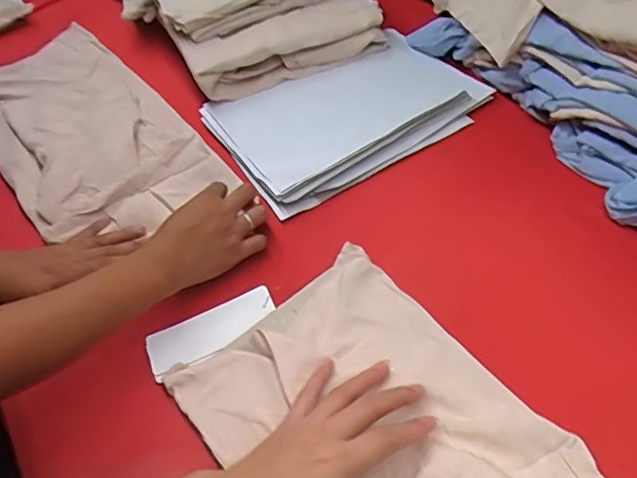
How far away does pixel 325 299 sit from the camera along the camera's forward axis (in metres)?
0.501

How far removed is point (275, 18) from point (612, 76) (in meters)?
0.426

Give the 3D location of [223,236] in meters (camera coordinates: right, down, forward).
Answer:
(-0.092, -0.003, 0.530)

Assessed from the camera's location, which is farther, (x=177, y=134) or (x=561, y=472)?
(x=177, y=134)

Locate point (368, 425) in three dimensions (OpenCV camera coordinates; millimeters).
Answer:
(35, 132, 386)

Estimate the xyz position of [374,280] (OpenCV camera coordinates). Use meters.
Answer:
(0.052, 0.039, 0.503)

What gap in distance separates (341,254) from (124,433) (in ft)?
0.868

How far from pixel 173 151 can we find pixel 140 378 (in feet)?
0.864

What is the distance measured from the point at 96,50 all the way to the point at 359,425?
694mm

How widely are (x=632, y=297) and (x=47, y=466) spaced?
21.58 inches

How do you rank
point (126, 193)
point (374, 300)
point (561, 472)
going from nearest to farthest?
point (561, 472) → point (374, 300) → point (126, 193)

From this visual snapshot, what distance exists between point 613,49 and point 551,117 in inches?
3.50

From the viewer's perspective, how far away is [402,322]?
475mm

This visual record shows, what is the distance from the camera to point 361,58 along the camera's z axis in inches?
28.21

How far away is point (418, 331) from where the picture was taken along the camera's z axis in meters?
0.466

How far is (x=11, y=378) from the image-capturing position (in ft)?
1.367

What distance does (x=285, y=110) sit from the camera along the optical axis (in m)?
0.699

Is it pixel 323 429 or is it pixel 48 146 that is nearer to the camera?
pixel 323 429

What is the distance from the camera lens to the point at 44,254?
0.556 m

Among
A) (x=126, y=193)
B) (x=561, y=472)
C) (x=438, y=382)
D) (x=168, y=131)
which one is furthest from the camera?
(x=168, y=131)

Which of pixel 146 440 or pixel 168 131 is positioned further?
pixel 168 131

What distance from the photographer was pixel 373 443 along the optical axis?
0.374 m

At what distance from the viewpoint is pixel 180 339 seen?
0.517m
